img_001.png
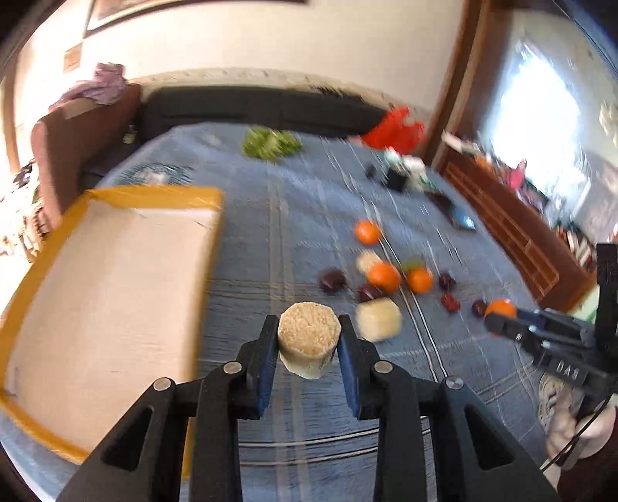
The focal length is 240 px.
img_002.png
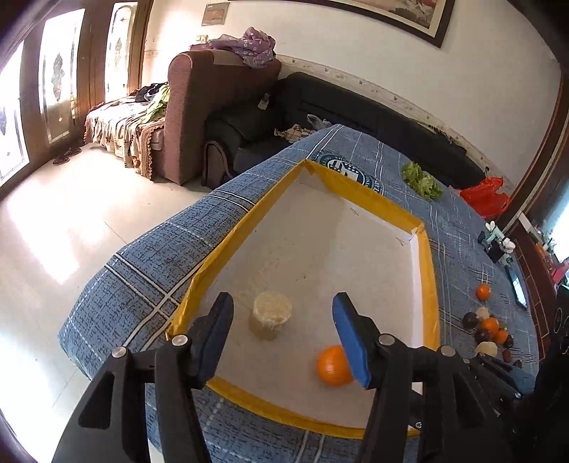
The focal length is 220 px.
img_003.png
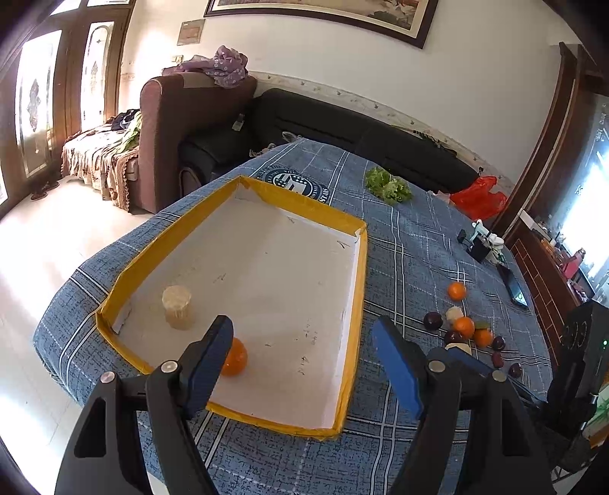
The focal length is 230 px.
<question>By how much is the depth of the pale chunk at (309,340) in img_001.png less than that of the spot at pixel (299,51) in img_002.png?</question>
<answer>120.0 centimeters</answer>
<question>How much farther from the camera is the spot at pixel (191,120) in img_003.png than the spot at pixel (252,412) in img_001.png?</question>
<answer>102.6 centimeters</answer>
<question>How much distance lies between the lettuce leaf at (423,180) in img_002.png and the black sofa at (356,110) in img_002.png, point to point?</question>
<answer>106.9 centimeters</answer>
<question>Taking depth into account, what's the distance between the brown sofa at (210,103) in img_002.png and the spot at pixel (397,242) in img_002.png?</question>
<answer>125.6 centimeters</answer>
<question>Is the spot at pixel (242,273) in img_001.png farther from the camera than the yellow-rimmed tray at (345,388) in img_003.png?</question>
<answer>yep</answer>
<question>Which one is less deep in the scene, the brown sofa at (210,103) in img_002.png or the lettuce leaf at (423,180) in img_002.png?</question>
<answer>the lettuce leaf</answer>
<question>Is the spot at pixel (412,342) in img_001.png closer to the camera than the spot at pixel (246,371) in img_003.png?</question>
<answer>nope</answer>
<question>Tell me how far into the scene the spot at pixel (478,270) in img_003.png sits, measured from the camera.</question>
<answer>43.2 centimeters</answer>
